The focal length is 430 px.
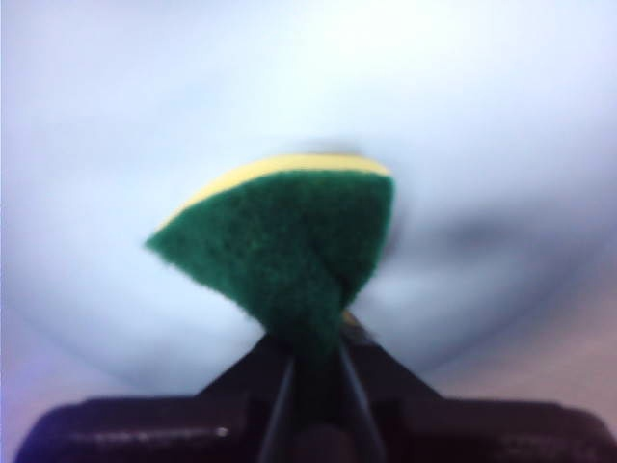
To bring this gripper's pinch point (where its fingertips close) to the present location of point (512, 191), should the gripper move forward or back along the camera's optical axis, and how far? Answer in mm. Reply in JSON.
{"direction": "forward", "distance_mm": 18}

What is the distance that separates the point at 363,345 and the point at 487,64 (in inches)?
3.62

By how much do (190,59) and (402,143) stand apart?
0.236 ft

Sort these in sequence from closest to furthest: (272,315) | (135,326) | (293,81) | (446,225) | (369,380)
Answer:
1. (369,380)
2. (272,315)
3. (293,81)
4. (446,225)
5. (135,326)

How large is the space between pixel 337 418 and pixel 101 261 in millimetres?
108

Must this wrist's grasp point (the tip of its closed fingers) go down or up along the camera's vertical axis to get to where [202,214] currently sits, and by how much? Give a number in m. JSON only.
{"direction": "up", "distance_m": 0.031}

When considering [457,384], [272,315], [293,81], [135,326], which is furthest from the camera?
[457,384]

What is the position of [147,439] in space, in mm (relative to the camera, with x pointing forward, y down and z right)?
(53, 25, -20)

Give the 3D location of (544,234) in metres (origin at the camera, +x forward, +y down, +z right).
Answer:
(0.161, 0.002, 0.084)

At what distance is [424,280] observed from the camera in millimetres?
171

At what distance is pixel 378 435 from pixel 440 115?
0.104 meters

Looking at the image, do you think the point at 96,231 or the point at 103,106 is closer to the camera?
the point at 103,106

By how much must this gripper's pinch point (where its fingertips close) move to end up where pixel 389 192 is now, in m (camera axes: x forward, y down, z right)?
(0.017, -0.039, 0.026)

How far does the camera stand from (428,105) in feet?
0.453

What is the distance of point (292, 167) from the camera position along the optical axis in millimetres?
139

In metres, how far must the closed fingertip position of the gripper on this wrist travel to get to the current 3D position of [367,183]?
0.044

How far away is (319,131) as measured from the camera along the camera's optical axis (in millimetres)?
141

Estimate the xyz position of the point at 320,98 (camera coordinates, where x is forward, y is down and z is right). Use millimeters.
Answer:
(137, -41, 1)

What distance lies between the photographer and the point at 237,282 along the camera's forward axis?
123 mm

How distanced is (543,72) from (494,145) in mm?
25

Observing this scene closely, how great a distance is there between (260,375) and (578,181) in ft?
0.419

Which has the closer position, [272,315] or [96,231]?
[272,315]

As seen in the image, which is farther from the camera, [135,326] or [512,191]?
[135,326]

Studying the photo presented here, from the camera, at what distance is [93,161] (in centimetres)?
15.0

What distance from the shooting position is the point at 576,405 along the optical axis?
0.208 m

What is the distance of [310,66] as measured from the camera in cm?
13.3

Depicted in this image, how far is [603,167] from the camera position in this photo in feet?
0.484
